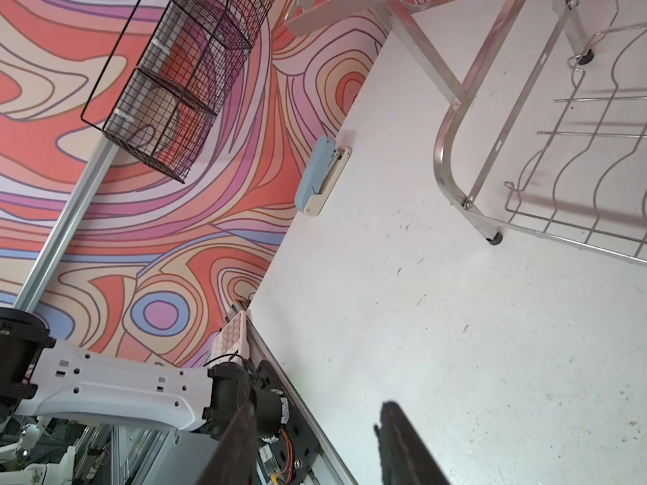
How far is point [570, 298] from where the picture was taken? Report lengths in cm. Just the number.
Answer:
33.7
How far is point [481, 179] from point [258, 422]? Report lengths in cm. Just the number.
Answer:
41.6
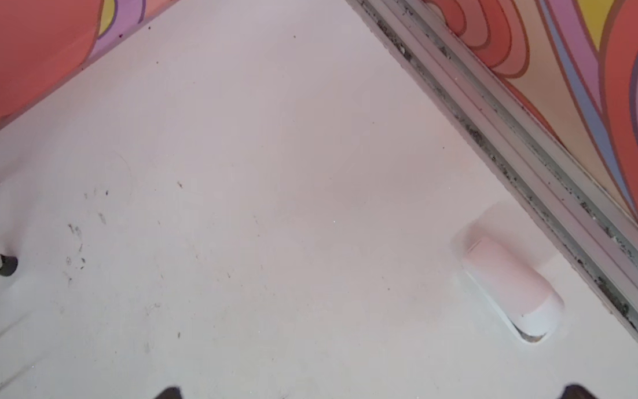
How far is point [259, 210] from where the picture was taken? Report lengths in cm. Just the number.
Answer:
30.9
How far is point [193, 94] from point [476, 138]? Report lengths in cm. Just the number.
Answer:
25.2
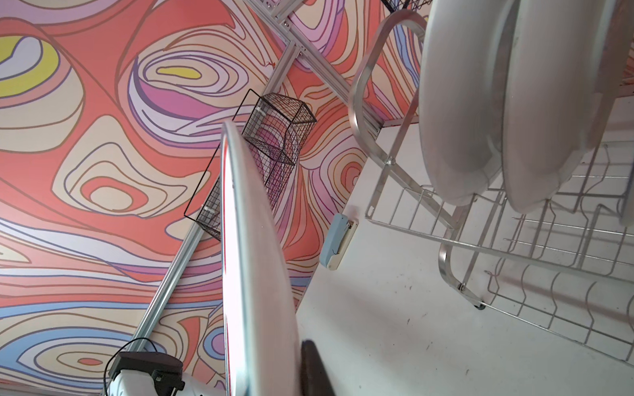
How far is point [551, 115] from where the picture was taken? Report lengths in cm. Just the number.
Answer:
15.4
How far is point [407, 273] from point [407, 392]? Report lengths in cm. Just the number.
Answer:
21.0
